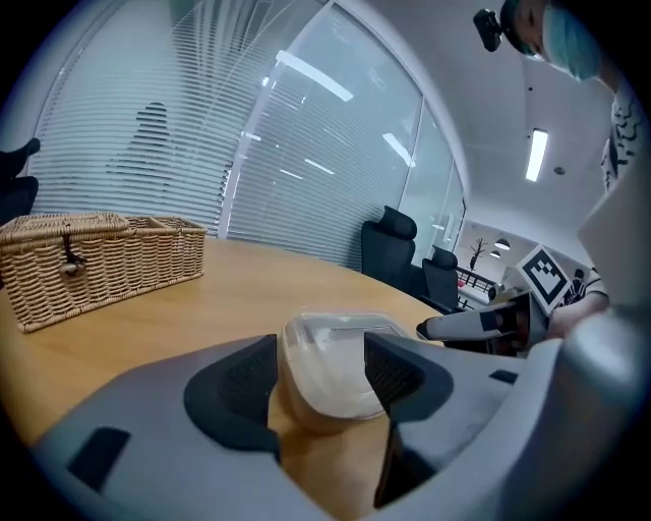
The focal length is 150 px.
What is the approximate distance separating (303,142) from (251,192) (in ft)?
1.07

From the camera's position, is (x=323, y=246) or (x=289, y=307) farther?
(x=323, y=246)

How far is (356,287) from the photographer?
0.49m

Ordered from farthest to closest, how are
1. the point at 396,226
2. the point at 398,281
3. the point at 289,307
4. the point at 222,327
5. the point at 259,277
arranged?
the point at 398,281 > the point at 396,226 > the point at 259,277 > the point at 289,307 > the point at 222,327

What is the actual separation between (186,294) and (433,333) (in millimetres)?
341

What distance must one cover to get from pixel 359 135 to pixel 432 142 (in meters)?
1.11

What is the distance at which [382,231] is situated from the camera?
98.1cm

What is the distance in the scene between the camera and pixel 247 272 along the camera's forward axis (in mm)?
354

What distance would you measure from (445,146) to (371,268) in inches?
73.80

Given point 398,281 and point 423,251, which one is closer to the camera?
point 398,281

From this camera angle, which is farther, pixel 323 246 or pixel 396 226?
pixel 396 226

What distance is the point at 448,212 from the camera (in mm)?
1934

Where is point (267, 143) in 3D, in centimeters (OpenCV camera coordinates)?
(-23.7, -47.5, 51.8)

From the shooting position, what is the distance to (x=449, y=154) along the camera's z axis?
143.7 cm

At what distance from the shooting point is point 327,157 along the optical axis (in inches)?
26.77

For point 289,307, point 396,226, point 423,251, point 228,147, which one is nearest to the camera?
point 289,307

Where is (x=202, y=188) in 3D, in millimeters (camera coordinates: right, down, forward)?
(-454, -265, 452)

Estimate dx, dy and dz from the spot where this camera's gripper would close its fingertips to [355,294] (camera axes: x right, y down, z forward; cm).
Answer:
(7.7, 4.4, 31.1)

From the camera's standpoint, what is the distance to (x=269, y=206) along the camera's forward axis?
625 millimetres

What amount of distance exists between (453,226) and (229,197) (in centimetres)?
338.0

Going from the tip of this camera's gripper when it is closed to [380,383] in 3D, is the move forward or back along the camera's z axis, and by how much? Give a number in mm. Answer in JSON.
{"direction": "back", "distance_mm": 37}

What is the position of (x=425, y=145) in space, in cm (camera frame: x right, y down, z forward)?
(94.1, -108.0, 108.7)

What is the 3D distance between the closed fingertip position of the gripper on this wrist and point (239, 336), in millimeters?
135

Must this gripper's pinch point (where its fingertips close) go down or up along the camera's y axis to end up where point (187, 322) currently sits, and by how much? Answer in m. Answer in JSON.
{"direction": "down", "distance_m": 0.026}

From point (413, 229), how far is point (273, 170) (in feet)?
3.24

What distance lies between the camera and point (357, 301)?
379 mm

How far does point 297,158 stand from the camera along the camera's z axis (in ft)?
2.00
